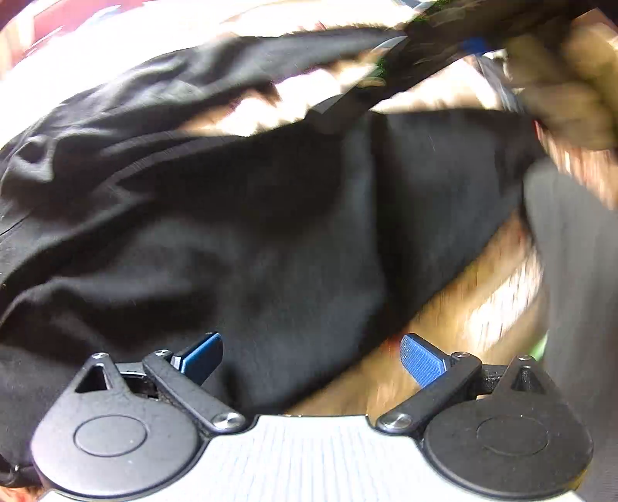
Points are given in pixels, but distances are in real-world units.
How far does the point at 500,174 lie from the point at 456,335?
196 mm

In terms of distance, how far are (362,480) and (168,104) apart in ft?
1.004

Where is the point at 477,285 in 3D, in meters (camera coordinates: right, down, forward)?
(0.153, 0.017, 0.231)

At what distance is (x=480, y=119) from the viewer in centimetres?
27.9

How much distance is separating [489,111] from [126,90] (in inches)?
18.09

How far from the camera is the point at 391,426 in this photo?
58 millimetres

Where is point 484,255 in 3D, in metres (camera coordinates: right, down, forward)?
(0.169, -0.011, 0.243)

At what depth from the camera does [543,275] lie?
23.9 cm

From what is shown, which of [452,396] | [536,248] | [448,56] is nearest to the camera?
[452,396]

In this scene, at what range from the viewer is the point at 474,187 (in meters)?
0.248

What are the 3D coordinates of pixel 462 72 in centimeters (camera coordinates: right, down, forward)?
(25.7, -32.8, 35.3)

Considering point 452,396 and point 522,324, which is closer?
point 452,396

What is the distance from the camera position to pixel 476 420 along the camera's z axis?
0.054 m

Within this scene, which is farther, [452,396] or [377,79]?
[377,79]

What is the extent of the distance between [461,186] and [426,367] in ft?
0.684

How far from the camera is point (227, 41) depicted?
1.042 ft

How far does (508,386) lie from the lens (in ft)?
0.216

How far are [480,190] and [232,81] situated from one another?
0.926 feet

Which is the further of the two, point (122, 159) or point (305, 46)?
point (305, 46)

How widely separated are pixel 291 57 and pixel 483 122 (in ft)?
0.831

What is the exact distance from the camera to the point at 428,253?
22.3 centimetres

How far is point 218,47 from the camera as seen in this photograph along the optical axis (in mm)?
301

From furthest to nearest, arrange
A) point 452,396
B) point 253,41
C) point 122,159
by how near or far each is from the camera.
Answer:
point 253,41 → point 122,159 → point 452,396
